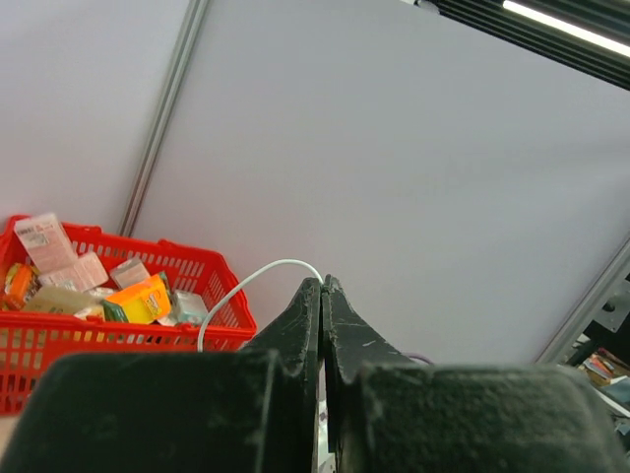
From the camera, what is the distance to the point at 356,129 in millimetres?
819

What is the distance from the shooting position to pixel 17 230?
2.337 feet

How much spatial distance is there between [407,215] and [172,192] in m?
0.594

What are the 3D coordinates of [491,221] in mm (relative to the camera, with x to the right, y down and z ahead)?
(344, -32, 767)

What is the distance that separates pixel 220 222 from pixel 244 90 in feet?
1.049

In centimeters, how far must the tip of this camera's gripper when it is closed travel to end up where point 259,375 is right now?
11.4

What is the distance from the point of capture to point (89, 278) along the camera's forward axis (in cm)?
81.7

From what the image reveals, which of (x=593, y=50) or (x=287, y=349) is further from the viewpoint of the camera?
(x=593, y=50)

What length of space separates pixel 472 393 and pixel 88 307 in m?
0.803

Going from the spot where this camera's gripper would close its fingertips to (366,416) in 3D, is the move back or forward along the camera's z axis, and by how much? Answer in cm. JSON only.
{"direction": "back", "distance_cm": 11.4}

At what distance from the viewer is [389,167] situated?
81.1 cm

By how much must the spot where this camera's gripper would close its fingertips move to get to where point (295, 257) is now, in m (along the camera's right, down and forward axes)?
(-0.058, 0.029, 0.761)

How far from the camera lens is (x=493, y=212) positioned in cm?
76.4

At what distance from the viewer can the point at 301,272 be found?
0.909 meters

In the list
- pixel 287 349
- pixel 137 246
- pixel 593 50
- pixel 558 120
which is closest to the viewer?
pixel 287 349

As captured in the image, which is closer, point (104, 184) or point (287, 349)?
point (287, 349)

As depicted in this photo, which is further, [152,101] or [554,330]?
[152,101]

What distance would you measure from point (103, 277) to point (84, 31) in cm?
48.7

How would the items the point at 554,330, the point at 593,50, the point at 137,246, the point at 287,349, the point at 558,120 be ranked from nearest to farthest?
the point at 287,349 < the point at 558,120 < the point at 554,330 < the point at 137,246 < the point at 593,50

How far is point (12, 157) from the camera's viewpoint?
2.233 feet

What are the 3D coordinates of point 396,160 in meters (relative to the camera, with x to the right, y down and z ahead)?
(0.159, -0.161, 0.804)

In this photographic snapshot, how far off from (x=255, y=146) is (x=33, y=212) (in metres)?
0.477

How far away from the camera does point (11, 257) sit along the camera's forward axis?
717 mm

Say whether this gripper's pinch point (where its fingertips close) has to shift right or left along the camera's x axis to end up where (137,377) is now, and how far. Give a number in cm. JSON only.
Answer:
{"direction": "left", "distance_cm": 1.7}

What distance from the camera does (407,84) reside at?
2.537ft

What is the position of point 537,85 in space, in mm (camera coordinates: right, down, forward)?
(403, -281, 704)

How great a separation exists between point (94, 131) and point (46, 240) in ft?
0.811
